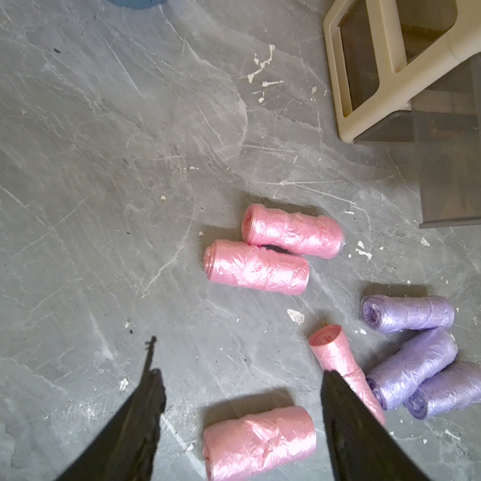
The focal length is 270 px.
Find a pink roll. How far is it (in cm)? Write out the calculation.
Location: (305, 234)
Endpoints: (289, 251), (296, 213)
Span in pixels = √((296 - 289)² + (251 - 213)²) = 39 px
True span ≈ 3.7 cm
Depth = focal length · true span / span in pixels = 270 · 3.7 / 39 = 25.6 cm
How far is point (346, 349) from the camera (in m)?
0.27
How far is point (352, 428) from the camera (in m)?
0.07
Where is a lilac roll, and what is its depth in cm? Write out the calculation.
Location: (425, 354)
Endpoints: (375, 396), (450, 335)
Span in pixels = √((450 - 375)² + (396 - 335)²) = 97 px
True span ≈ 10.8 cm
Depth = focal length · true span / span in pixels = 270 · 10.8 / 97 = 30.1 cm
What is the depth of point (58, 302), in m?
0.23
